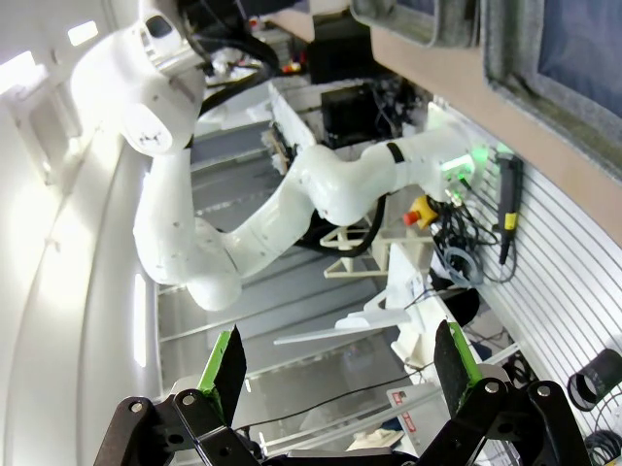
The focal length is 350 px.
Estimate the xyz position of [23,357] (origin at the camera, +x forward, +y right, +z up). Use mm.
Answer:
(1305, -1409, -569)

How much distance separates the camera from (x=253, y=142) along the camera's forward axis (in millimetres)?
5310

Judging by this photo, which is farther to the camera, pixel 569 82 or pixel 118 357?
pixel 118 357

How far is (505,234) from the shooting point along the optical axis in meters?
0.689

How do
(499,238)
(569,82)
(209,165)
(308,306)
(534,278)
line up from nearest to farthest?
(569,82), (534,278), (499,238), (308,306), (209,165)

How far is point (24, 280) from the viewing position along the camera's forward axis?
1506 mm

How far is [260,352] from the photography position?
3175mm

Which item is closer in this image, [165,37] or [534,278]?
[165,37]

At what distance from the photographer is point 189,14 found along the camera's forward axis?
12.10 inches

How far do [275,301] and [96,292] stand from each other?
174.5 centimetres

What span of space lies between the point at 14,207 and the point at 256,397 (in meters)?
2.399

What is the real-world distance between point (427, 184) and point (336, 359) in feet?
8.577

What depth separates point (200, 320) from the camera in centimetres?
327.9

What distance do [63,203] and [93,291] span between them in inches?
27.15

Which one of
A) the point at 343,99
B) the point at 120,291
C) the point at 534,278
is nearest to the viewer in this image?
the point at 534,278

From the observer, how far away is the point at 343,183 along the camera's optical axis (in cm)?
68.1

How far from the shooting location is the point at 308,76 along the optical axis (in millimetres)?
1654

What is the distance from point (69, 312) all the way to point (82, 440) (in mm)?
811

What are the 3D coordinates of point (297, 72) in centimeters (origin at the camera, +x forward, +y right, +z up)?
(170.3, -4.5, 88.7)

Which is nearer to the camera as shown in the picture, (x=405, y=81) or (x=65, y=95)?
(x=405, y=81)

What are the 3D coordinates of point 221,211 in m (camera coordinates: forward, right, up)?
(4.447, -1.089, 0.414)

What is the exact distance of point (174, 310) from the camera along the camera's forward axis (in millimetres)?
3341

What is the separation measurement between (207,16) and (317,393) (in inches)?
119.79
